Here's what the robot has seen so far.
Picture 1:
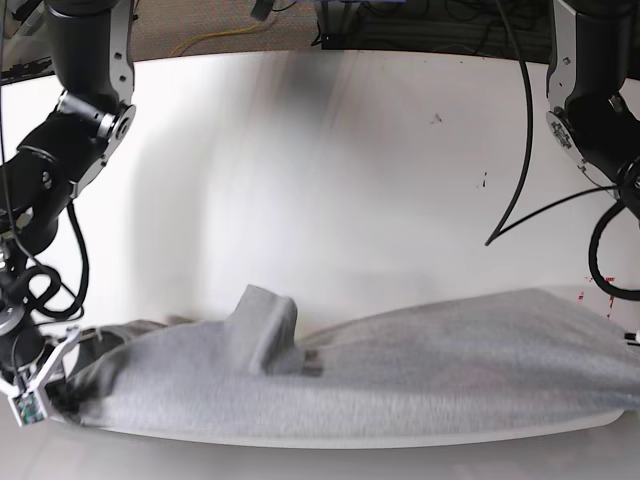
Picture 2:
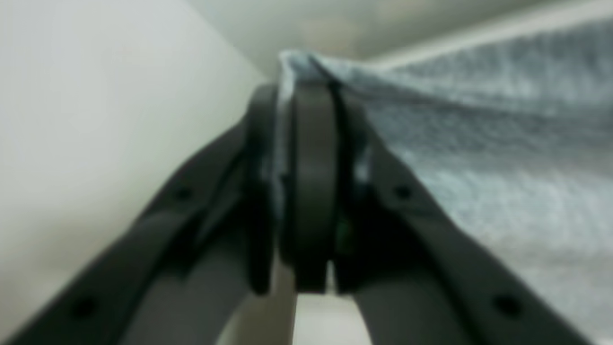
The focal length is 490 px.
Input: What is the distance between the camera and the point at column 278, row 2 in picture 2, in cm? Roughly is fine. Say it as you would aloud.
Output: Sixty-seven centimetres
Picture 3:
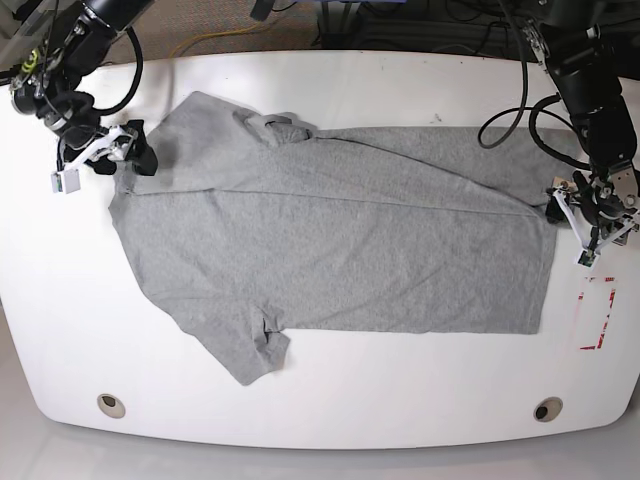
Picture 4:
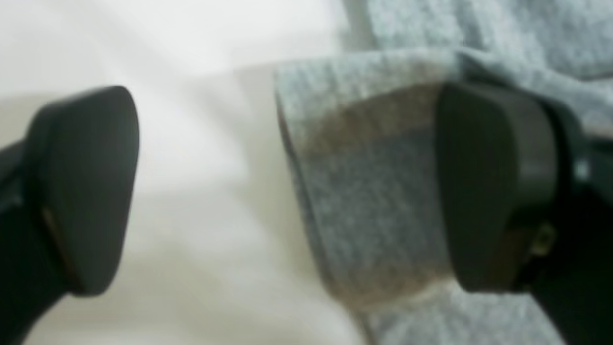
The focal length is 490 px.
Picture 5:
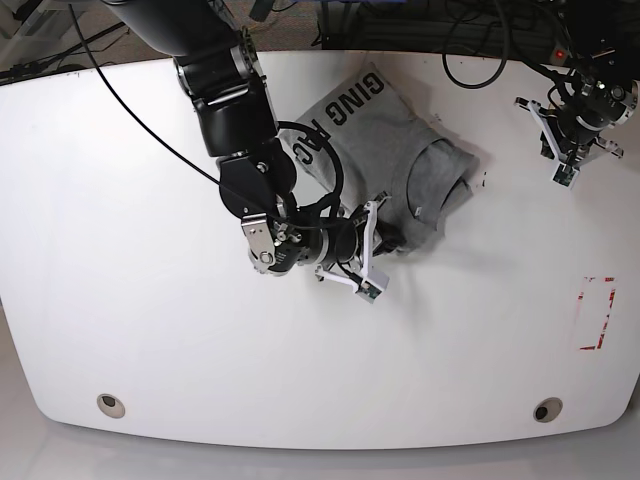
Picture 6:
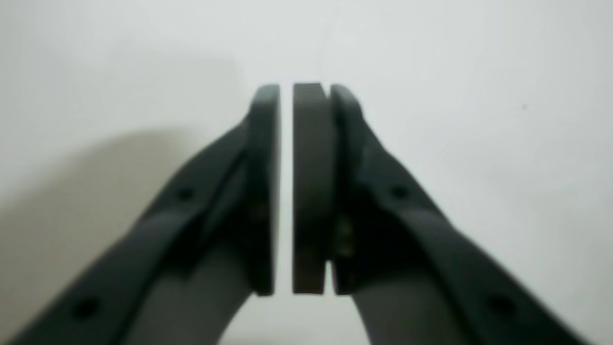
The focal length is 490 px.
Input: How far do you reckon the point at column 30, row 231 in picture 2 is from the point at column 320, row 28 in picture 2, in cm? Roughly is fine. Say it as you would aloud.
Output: Forty-five centimetres
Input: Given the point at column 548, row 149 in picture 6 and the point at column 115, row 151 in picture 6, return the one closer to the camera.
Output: The point at column 548, row 149 in picture 6
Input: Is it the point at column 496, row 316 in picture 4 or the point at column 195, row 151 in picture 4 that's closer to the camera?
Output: The point at column 496, row 316 in picture 4
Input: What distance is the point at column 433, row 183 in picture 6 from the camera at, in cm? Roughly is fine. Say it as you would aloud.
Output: Sixteen centimetres
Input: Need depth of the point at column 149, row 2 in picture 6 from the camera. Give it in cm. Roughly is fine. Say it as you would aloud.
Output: Eighteen centimetres
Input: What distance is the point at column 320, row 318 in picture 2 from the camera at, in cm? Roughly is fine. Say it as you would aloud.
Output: Sixty centimetres
